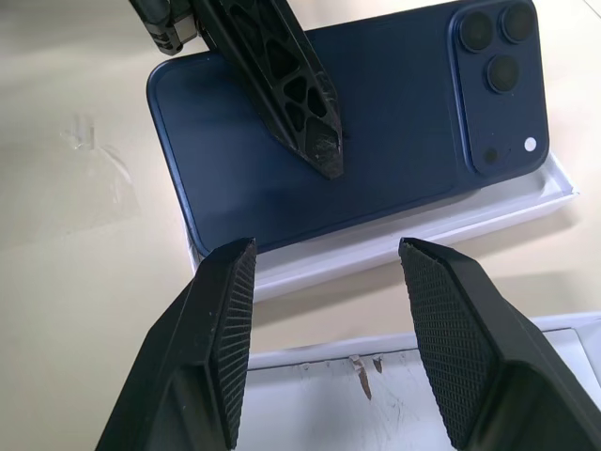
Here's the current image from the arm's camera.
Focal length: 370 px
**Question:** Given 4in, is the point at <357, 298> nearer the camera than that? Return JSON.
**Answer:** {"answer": false}

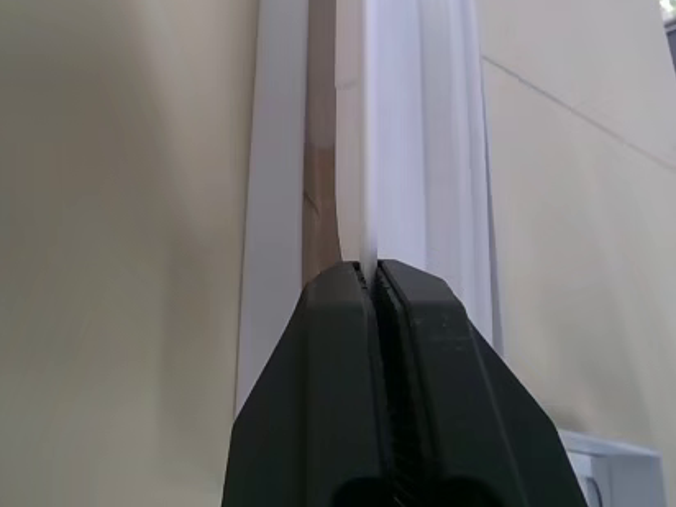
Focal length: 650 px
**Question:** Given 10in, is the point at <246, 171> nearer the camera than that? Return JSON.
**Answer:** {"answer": true}

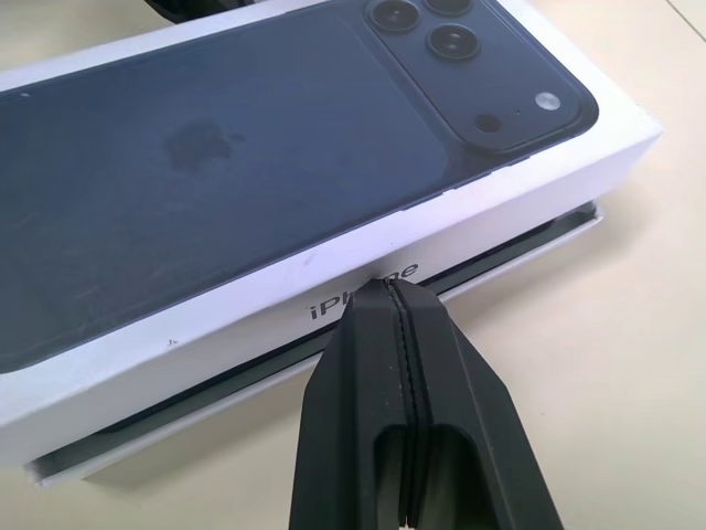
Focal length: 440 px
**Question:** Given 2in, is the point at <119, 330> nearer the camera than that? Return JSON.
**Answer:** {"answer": false}

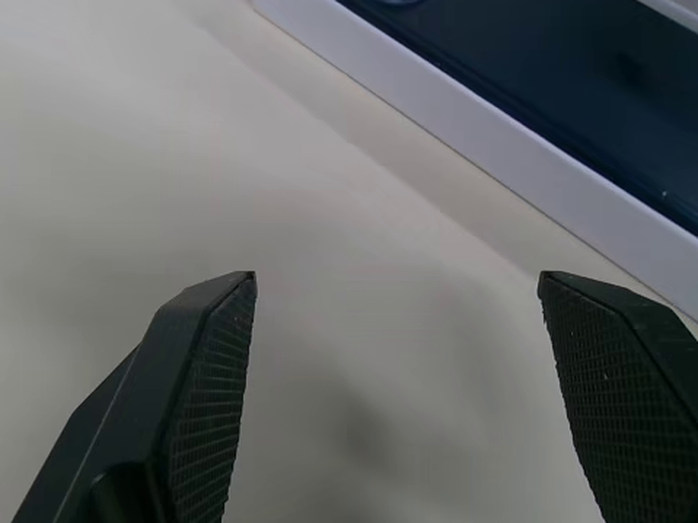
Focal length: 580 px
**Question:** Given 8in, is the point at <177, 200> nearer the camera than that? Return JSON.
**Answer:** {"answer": true}

